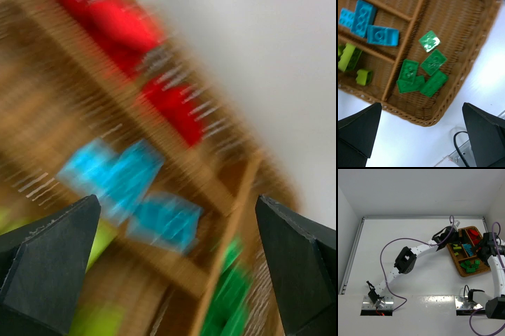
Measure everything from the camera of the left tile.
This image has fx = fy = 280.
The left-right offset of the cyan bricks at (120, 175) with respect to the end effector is 5.1 cm to the left.
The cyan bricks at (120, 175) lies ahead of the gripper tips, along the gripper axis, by 6.4 cm.
